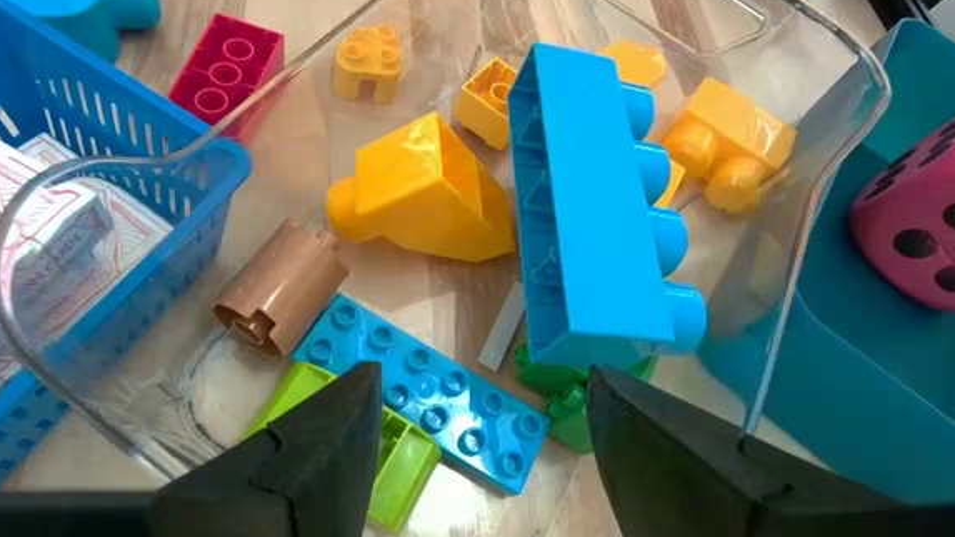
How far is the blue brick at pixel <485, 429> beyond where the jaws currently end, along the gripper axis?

About 7.5 centimeters.

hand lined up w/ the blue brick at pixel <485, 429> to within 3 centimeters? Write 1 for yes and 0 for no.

0

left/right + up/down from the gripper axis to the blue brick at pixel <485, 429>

Right: 0.8 centimeters, down: 6.2 centimeters.

